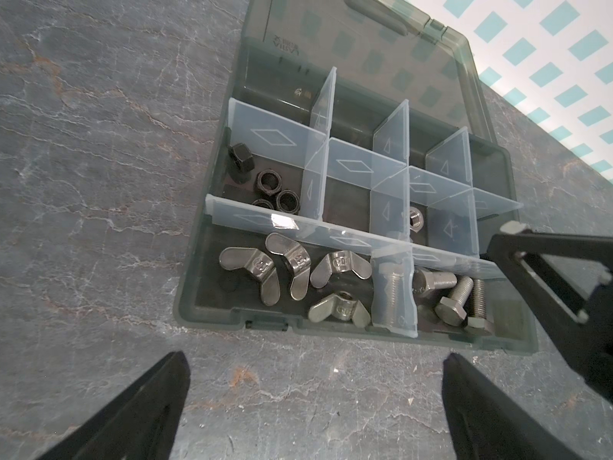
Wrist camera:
camera to the point at 292,36 distance pls
Answer in inches.
10.8
camera to the point at 592,35 distance pls
Answer in inches.
13.0
camera to the point at 220,81 distance pls
Answer in inches.
9.2
camera to the point at 161,165 distance pls
Answer in inches.
7.9
camera to the point at 440,191 distance pls
Answer in inches.
9.6
camera to the point at 447,308 distance pls
Answer in inches.
9.4
